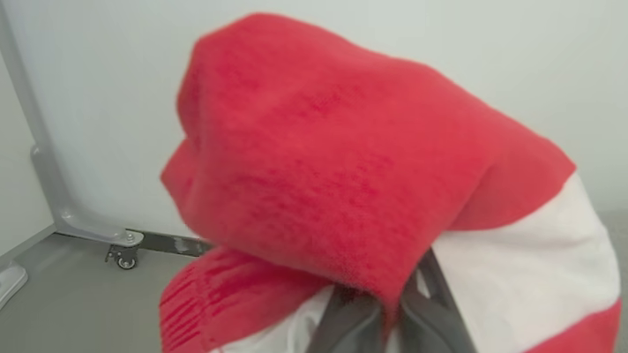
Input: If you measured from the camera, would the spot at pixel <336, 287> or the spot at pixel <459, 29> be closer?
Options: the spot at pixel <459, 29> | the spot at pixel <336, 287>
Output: the spot at pixel <336, 287>
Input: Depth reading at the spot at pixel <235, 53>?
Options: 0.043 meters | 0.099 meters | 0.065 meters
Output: 0.099 meters
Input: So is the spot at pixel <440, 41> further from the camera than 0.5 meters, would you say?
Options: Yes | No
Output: Yes
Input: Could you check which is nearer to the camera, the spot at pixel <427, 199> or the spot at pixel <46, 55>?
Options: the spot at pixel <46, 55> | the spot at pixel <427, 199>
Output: the spot at pixel <427, 199>
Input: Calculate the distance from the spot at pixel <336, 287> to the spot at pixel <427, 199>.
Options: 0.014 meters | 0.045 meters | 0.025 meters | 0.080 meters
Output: 0.025 meters
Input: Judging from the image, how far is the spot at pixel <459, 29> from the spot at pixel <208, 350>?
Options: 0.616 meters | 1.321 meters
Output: 0.616 meters
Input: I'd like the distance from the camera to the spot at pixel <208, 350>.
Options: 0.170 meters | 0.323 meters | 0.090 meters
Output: 0.090 meters
